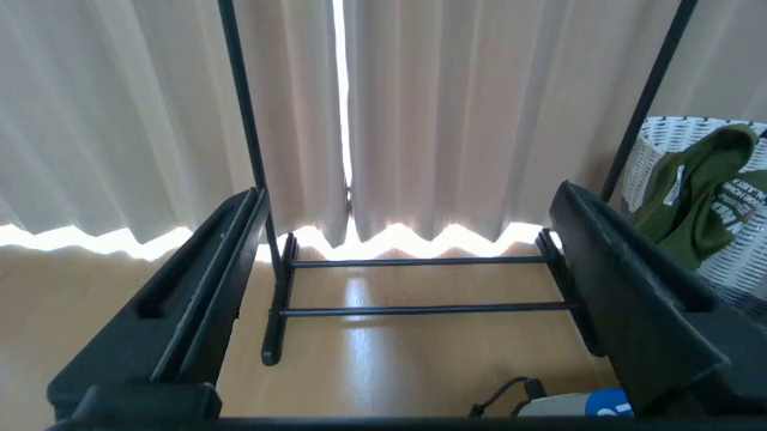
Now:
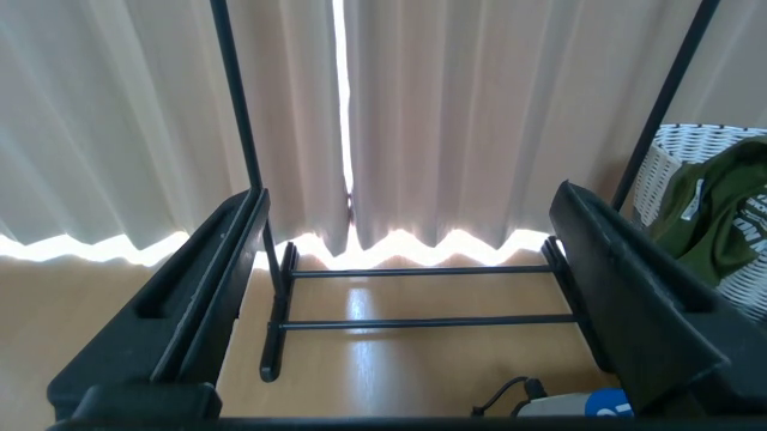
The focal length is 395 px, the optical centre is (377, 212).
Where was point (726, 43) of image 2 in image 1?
[710, 39]
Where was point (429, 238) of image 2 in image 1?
[426, 232]
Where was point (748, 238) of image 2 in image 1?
[725, 221]
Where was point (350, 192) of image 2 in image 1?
[349, 185]
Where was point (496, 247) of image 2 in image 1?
[492, 240]
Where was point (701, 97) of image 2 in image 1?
[688, 91]
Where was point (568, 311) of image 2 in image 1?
[560, 299]
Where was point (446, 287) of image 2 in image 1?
[442, 277]
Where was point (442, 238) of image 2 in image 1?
[439, 232]
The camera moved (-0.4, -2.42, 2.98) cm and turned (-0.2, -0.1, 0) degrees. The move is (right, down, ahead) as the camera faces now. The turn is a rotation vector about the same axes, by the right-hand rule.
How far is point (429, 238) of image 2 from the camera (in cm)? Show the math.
Same point in image 1: (426, 232)
Lens distortion: small
Corrected for the turn = (426, 232) rotated by (0.2, 0.1, 0) degrees = (427, 231)
Shift in y = 231 - 238 = -7 px, too small to triangulate
Depth ~ 108.9 cm
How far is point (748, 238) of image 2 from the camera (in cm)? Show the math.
Same point in image 1: (725, 221)
Lens distortion: too large to triangulate
Depth ~ 53.3 cm
